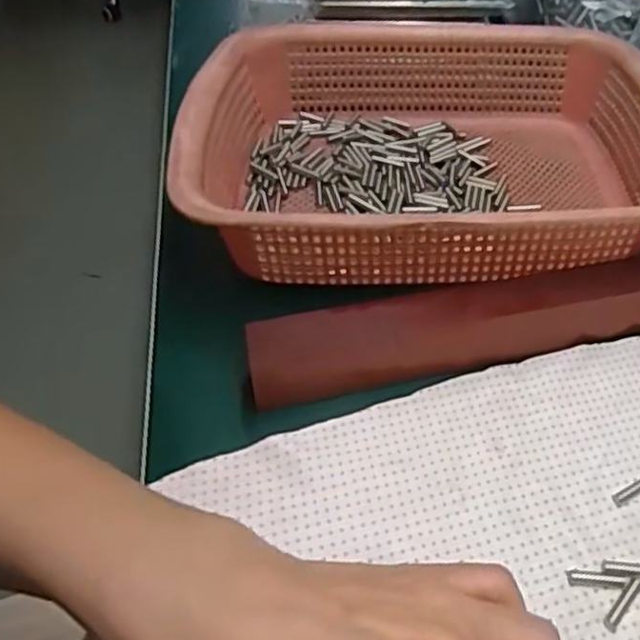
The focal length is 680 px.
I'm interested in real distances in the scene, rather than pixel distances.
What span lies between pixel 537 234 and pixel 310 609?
0.697 feet

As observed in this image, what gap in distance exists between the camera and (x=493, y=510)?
31.4 centimetres

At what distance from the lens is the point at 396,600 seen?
22.9 cm

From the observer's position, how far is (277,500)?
1.061ft

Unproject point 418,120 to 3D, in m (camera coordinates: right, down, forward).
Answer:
(0.076, -0.154, 0.505)

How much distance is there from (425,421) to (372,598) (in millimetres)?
124

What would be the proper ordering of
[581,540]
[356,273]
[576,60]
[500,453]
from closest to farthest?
[581,540], [500,453], [356,273], [576,60]

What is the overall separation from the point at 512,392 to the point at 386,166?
0.196 meters

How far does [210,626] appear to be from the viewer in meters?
0.225

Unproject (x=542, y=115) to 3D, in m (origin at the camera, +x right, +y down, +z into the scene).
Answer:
(0.173, -0.159, 0.494)

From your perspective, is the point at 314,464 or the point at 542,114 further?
the point at 542,114

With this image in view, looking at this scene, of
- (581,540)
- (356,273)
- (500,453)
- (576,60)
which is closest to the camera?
(581,540)

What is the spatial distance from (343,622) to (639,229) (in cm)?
24.5

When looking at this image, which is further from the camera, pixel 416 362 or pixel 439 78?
pixel 439 78

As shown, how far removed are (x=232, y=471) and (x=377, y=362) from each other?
0.083 m

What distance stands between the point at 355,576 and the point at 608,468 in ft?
0.490

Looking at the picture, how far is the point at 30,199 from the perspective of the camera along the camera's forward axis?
6.080 feet

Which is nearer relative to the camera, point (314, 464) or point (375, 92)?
point (314, 464)

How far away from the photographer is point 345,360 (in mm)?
350

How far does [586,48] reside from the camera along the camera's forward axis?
1.488 ft

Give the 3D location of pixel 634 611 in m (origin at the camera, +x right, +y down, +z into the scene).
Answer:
(0.129, 0.117, 0.280)

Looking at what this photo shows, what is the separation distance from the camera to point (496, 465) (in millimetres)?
328

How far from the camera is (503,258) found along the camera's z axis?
36.5 centimetres
